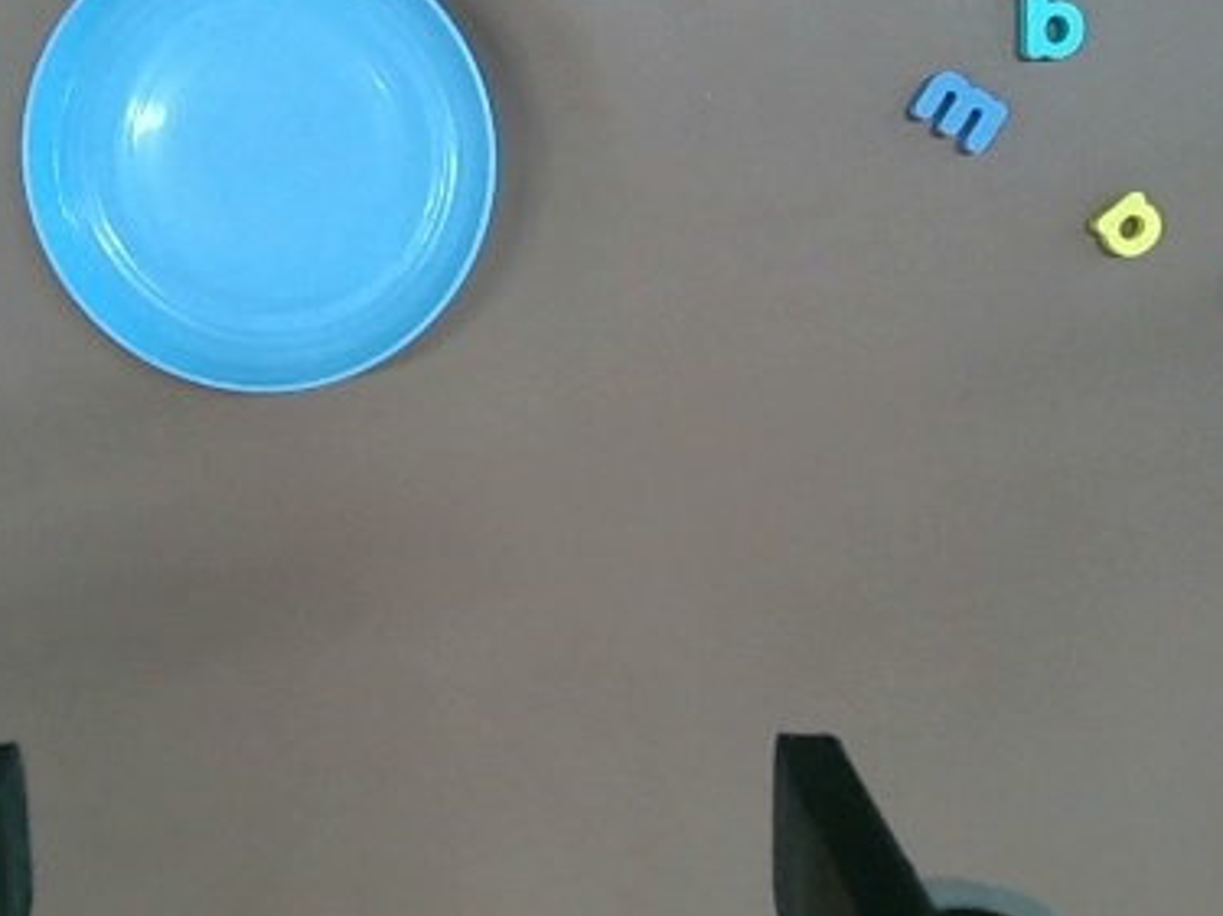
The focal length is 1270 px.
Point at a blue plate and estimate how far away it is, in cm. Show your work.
Pixel: (262, 154)
Opposite edges: (21, 154), (497, 154)
Size in the image = 497 - 21 = 476 px
Real size ≈ 19.8 cm
Distance = focal length · real size / size in the image = 1270 · 19.8 / 476 = 52.8 cm
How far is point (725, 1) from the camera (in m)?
0.540
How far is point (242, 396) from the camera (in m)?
0.567
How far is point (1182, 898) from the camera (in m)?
0.603
